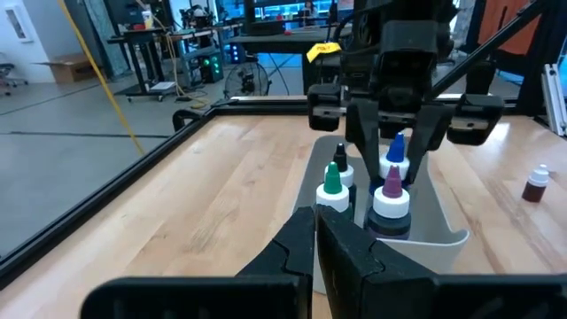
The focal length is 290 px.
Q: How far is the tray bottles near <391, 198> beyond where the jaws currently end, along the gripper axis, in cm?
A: ~11.2 centimeters.
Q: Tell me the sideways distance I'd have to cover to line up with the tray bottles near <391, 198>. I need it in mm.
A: 75 millimeters right.
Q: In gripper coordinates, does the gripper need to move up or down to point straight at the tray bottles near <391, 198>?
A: Down.
